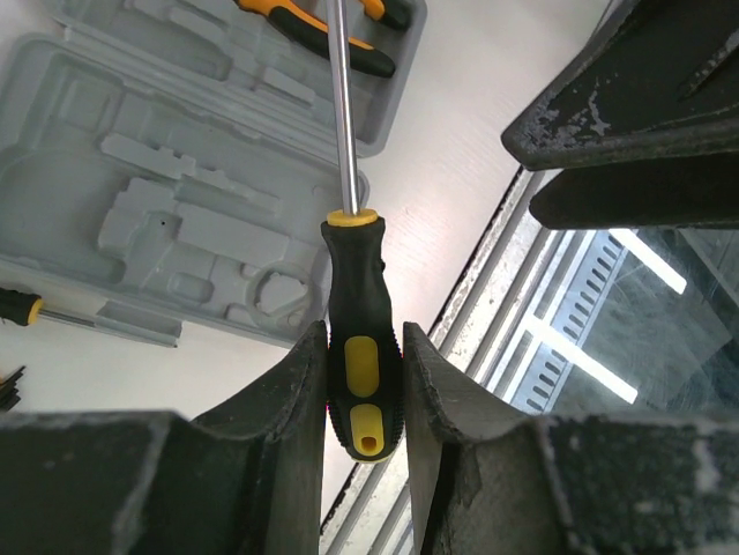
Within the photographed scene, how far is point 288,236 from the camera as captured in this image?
28.0cm

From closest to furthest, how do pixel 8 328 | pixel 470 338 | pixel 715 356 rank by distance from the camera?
pixel 8 328 → pixel 470 338 → pixel 715 356

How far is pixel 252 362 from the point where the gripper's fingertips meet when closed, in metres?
0.162

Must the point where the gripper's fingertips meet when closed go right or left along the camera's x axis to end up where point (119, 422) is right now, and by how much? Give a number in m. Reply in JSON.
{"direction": "left", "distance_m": 0.017}

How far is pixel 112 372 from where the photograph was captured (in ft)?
0.859

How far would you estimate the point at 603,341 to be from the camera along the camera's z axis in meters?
0.385

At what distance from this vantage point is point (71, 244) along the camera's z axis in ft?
0.819

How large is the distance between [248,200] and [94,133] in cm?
9.1

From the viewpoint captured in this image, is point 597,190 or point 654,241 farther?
point 654,241

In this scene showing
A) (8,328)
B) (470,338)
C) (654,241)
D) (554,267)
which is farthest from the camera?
(654,241)

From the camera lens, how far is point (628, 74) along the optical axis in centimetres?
9.9

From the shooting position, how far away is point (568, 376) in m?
0.374

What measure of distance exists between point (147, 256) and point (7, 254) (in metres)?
0.071

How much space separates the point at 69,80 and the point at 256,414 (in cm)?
25.9

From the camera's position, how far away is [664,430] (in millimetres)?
33

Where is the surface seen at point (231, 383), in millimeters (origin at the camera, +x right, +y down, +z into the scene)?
(-90, 67, 284)

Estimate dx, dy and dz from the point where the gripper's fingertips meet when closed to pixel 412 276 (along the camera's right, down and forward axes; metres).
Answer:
(0.031, -0.020, 0.177)

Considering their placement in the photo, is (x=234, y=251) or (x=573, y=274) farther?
(x=573, y=274)

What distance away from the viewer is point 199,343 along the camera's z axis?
0.911 ft

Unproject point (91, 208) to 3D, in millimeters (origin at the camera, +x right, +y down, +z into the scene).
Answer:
(-159, -39, 252)

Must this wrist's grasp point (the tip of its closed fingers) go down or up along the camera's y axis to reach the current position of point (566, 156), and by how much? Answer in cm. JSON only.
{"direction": "up", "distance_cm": 4.7}

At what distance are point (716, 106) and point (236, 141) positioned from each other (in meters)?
0.244

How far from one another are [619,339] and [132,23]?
1.404 feet

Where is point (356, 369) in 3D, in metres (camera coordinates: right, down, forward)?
(-0.005, 0.026, 0.130)

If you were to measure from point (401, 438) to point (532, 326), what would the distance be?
0.138 metres

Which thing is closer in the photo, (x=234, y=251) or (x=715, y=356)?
(x=234, y=251)

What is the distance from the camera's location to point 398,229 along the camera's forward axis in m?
0.321
